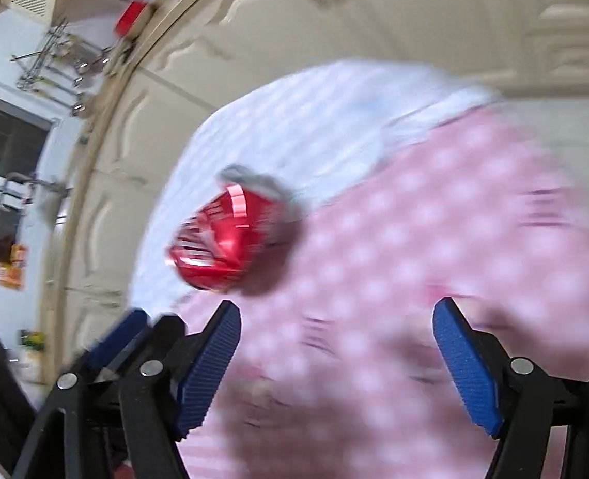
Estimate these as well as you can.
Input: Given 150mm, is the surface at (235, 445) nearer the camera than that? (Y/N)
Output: N.
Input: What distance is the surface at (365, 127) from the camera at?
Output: 207mm.
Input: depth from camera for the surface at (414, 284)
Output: 163mm.
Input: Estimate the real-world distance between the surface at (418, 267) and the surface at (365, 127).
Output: 105mm.
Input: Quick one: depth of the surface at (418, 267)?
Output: 163mm.
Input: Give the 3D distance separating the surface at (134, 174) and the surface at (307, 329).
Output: 1113mm.
